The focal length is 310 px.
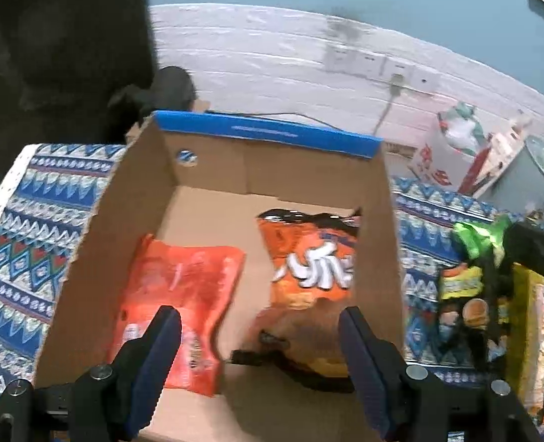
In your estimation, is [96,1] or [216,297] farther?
[96,1]

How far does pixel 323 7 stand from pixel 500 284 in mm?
739

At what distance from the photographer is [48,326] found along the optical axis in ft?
0.51

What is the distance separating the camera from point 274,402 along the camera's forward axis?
0.801 ft

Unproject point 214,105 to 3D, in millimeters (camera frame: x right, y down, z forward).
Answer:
(-190, -387, 964)

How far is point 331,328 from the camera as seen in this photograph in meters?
0.23

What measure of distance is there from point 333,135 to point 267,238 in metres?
0.12

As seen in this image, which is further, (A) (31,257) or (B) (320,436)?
(A) (31,257)

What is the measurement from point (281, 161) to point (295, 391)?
0.23m

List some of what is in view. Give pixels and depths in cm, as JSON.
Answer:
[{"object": "blue patterned cloth", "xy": [4, 254], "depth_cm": 28.8}, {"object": "red snack bag", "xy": [179, 288], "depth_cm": 26.7}, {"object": "orange squid snack bag", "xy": [309, 273], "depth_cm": 24.5}]

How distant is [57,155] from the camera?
37.7 centimetres

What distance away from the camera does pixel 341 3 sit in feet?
2.09

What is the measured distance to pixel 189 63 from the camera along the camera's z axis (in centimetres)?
83.7

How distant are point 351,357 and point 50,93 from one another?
0.66 metres

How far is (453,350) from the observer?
27.5cm

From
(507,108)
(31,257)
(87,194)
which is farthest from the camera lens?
(507,108)

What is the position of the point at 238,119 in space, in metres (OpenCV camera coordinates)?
(-0.031, -0.095, 0.275)

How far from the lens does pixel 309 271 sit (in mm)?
246
